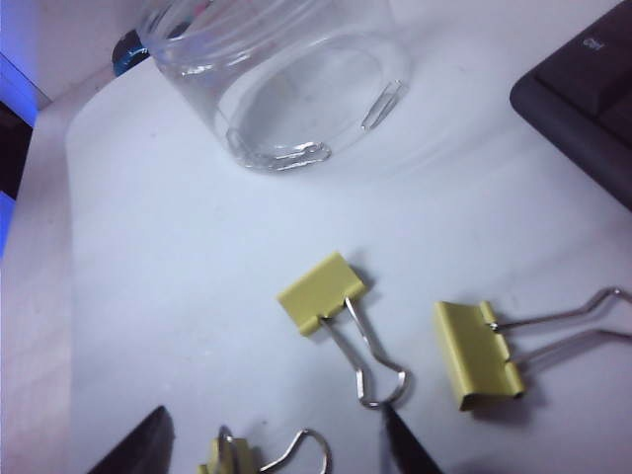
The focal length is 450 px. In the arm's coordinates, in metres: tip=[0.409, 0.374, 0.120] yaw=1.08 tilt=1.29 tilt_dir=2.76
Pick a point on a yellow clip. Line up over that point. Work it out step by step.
Yellow clip: at (481, 370)
Where the gripper would land: (335, 455)
Gap right in the picture ≈ 0.042 m
Gap up in the picture ≈ 0.013 m
Picture right, in the arm's axes = (cos(yaw), sin(yaw)) = (cos(1.08), sin(1.08)) = (0.471, 0.882)
Picture up, in the arm's axes = (-sin(yaw), cos(yaw)) = (-0.882, 0.471)
Move = gap right · picture right + gap up · picture up = 0.042 · (0.471, 0.882) + 0.013 · (-0.882, 0.471) = (0.008, 0.043) m
Goal = tip + move = (0.409, 0.374) + (0.008, 0.043) = (0.417, 0.417) m
Distance to move = √(0.008² + 0.043²) = 0.044 m
Already lined up (within 0.02 m)? 0.044 ≥ 0.02, so no
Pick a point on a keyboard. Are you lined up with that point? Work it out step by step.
Keyboard: at (576, 96)
Where the gripper would land: (335, 455)
Gap right in the picture ≈ 0.085 m
Gap up in the picture ≈ 0.086 m
Picture right, in the arm's axes = (cos(yaw), sin(yaw)) = (cos(1.08), sin(1.08)) = (0.471, 0.882)
Picture up, in the arm's axes = (-sin(yaw), cos(yaw)) = (-0.882, 0.471)
Move = gap right · picture right + gap up · picture up = 0.085 · (0.471, 0.882) + 0.086 · (-0.882, 0.471) = (-0.036, 0.115) m
Goal = tip + move = (0.409, 0.374) + (-0.036, 0.115) = (0.373, 0.489) m
Distance to move = √((-0.036)² + 0.115²) = 0.121 m
Lined up (within 0.02 m)? 0.121 ≥ 0.02, so no
